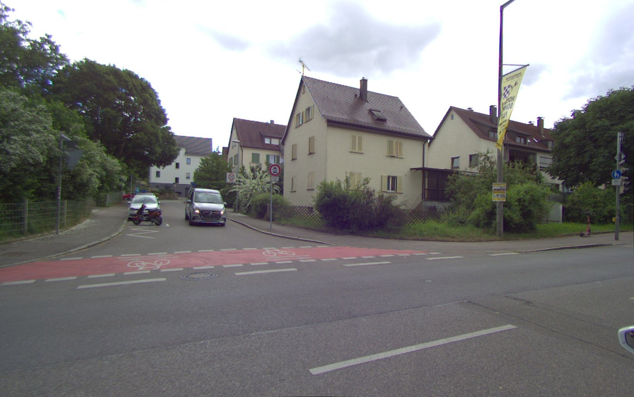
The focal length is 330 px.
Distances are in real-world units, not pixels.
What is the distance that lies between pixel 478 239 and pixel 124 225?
643 inches

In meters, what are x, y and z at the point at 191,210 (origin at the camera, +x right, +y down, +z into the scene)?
(-6.94, 0.51, 17.63)

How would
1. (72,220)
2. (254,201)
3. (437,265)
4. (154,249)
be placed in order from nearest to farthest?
(437,265)
(154,249)
(72,220)
(254,201)

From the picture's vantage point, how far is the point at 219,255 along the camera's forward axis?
9.30 meters

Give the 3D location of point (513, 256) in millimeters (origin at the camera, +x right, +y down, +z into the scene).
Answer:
(5974, 1634, 10006)

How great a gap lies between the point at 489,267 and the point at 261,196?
16411 millimetres

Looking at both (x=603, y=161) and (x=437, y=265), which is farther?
(x=603, y=161)

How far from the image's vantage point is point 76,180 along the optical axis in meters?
14.6

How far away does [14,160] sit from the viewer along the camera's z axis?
10373mm

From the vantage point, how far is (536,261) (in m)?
8.96

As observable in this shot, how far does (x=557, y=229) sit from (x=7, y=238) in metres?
23.5

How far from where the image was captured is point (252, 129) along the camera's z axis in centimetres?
5157

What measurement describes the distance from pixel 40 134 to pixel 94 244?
3859mm

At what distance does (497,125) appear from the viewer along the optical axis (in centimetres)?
1543

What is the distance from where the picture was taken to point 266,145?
4972 cm

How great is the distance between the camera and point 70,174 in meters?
13.9

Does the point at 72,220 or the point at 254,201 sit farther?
the point at 254,201

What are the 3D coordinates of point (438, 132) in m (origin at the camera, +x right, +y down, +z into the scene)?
(14.13, -7.76, 38.57)

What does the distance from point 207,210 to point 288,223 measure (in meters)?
4.48

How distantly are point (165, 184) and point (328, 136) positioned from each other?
55.1 meters

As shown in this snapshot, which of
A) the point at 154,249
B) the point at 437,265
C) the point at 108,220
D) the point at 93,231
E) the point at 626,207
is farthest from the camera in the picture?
the point at 626,207

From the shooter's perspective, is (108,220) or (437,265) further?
(108,220)

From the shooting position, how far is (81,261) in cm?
803
